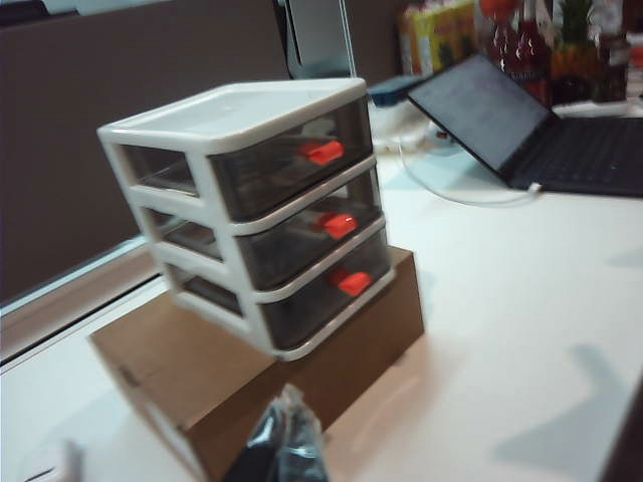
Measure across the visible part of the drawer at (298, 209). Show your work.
Physical span ≈ 19.4 cm
Opposite edges: (154, 258), (377, 183)
Apparent span = √((377 − 154)² + (258 − 183)²) = 235 px
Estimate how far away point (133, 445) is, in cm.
40.2
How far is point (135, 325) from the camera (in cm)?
39.5
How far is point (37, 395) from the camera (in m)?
0.493
